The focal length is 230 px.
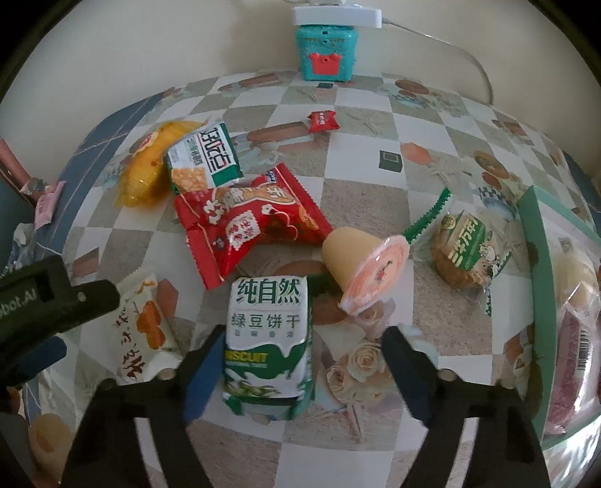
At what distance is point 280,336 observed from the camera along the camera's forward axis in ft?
0.31

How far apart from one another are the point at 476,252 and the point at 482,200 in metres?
0.08

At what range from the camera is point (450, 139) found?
0.618 feet

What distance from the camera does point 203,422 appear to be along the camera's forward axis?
10.6cm

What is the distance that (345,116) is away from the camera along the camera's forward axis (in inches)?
8.05

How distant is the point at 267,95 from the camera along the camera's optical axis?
0.24 metres

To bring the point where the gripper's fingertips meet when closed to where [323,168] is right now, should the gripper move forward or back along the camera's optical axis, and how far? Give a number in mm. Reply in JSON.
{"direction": "forward", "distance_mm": 44}

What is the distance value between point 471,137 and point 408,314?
23.9 cm

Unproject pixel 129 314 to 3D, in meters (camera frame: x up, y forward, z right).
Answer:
(-0.032, 0.116, -0.114)

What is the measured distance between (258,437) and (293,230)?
122mm

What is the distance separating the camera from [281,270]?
0.468 ft

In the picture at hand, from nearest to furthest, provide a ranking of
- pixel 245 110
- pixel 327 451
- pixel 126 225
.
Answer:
pixel 327 451 < pixel 126 225 < pixel 245 110

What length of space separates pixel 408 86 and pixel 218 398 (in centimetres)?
42.0

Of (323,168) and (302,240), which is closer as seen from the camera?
(302,240)

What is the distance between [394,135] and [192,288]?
0.729 feet

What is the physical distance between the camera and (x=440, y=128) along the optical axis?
0.643 ft

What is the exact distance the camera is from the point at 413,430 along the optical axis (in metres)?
0.10

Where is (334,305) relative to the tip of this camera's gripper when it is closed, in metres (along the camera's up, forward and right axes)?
(0.013, 0.003, 0.016)

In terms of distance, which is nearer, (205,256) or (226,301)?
(205,256)

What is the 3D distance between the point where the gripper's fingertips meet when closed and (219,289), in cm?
6.0

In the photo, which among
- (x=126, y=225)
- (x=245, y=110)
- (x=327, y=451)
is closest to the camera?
(x=327, y=451)

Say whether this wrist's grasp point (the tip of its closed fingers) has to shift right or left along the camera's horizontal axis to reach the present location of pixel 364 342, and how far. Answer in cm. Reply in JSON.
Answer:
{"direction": "right", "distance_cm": 3.3}

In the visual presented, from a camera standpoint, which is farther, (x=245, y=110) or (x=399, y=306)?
(x=245, y=110)

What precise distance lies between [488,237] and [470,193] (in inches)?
2.50

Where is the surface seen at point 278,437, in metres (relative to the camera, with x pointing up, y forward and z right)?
(-0.098, 0.103, -0.015)

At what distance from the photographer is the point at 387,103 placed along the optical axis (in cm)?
21.7

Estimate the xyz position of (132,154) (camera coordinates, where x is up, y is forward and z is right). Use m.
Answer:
(0.146, 0.217, -0.229)
